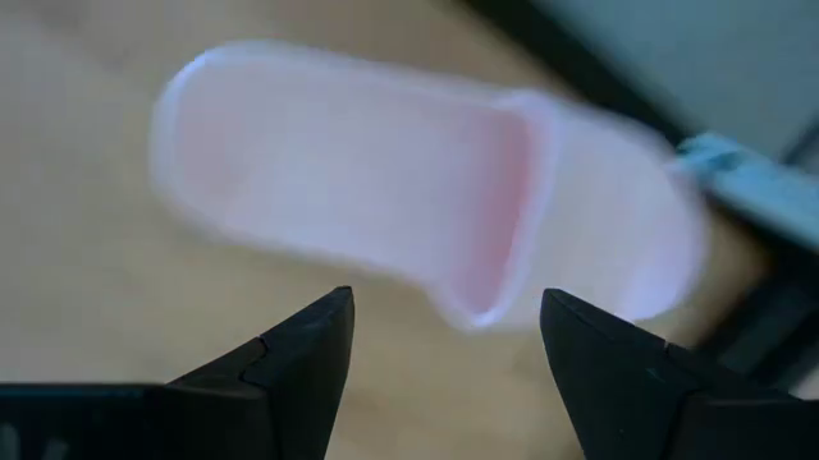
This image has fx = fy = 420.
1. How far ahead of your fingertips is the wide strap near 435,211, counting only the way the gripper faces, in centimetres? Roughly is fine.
Measured along the approach axis, the fingertips are short of the wide strap near 435,211 by 8 centimetres.
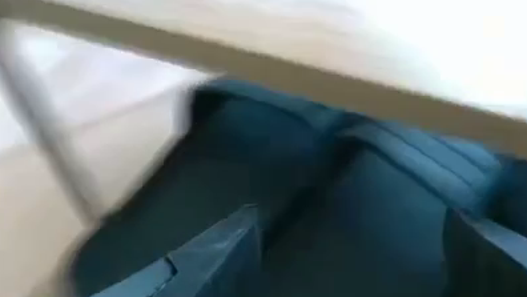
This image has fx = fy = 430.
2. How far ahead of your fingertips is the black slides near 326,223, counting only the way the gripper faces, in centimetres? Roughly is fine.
Measured along the approach axis, the fingertips are short of the black slides near 326,223 by 9 centimetres.
